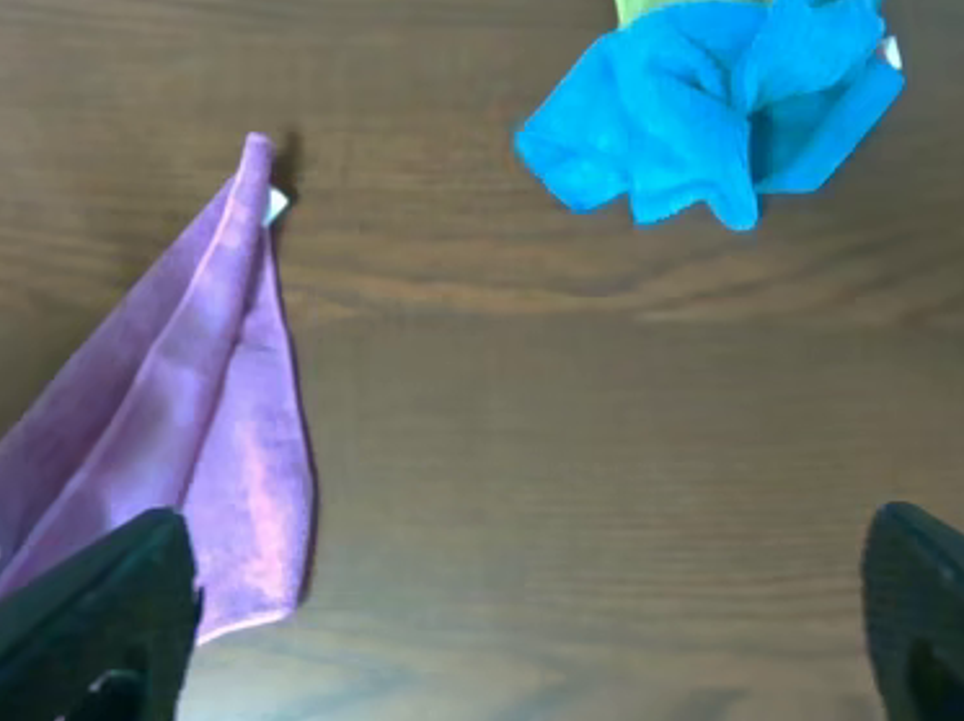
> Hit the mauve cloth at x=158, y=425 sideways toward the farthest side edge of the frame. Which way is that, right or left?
right
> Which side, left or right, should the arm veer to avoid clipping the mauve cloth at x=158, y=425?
right
